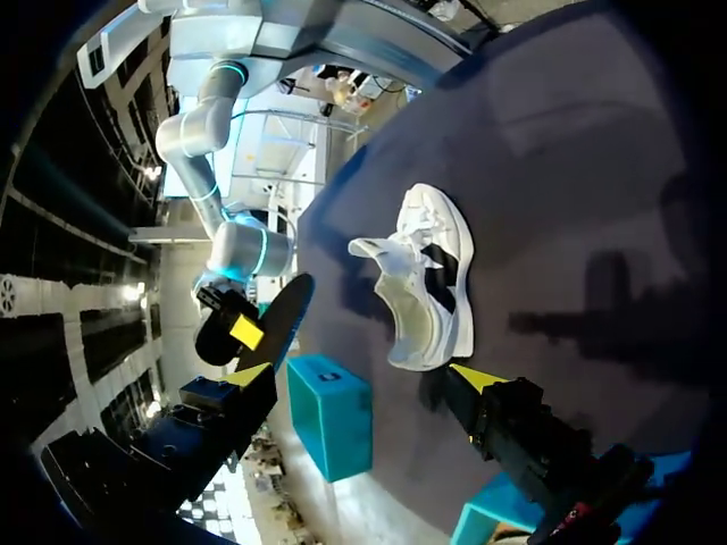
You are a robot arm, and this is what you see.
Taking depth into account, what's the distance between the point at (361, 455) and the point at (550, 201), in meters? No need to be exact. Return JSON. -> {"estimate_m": 0.70}
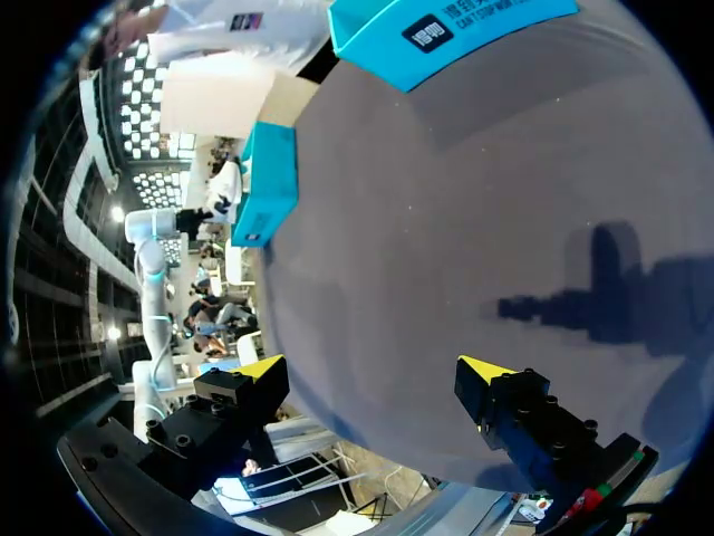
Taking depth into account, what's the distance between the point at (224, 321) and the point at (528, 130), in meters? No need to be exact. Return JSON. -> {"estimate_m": 3.91}
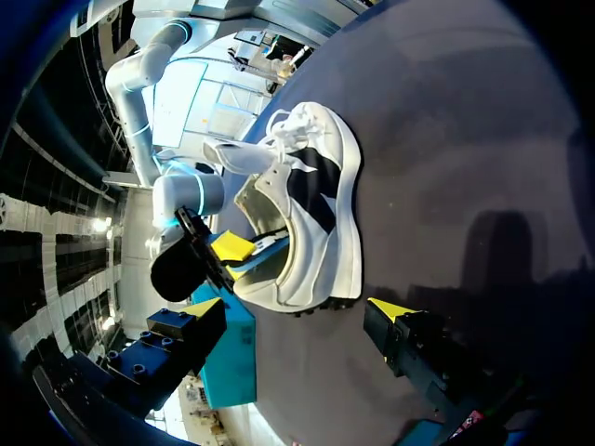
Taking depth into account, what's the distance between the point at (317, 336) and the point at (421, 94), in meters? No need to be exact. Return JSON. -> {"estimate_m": 0.33}
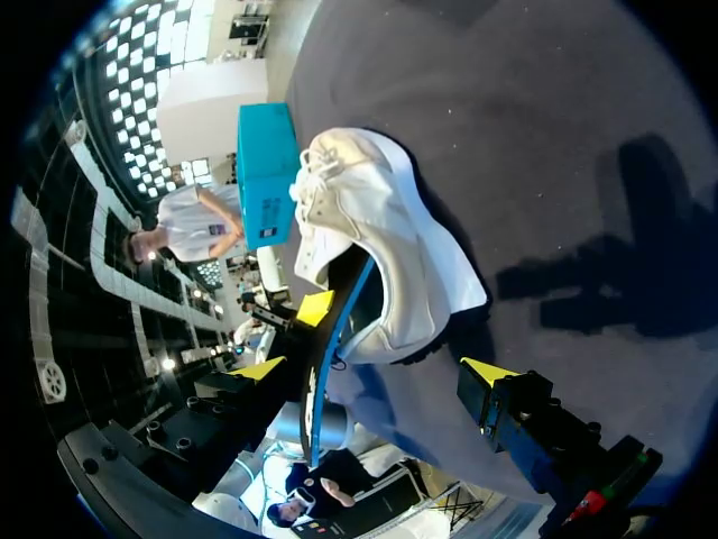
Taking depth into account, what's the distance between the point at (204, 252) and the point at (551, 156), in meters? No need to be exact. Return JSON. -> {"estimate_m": 1.51}
